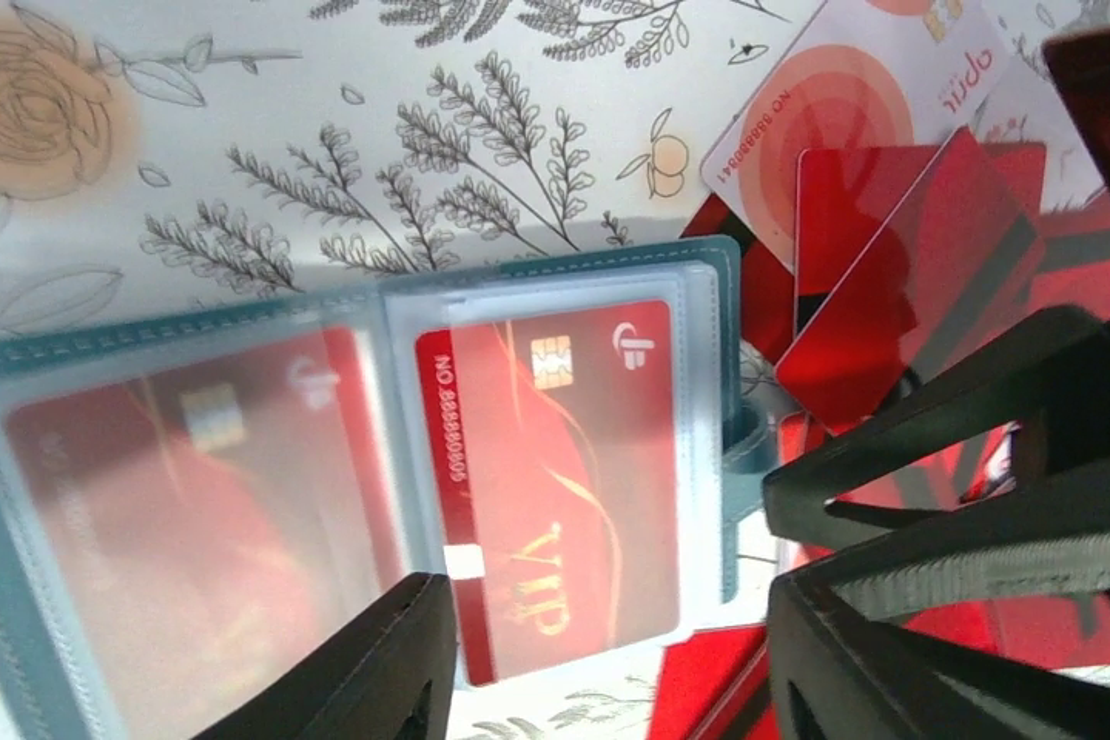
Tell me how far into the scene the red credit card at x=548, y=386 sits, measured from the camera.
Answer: approximately 13.9 centimetres
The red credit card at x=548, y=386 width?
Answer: approximately 5.3 centimetres
